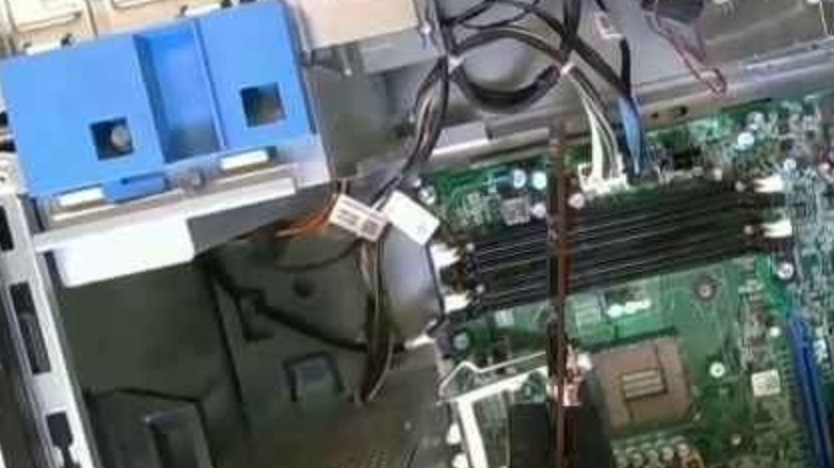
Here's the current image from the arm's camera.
### If you push the blue drive bracket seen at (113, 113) toward the centre of the photo, on which side of it are you, left or right?
Left

### Would nudging the camera rightward bring the blue drive bracket closer to the middle of the view?
No

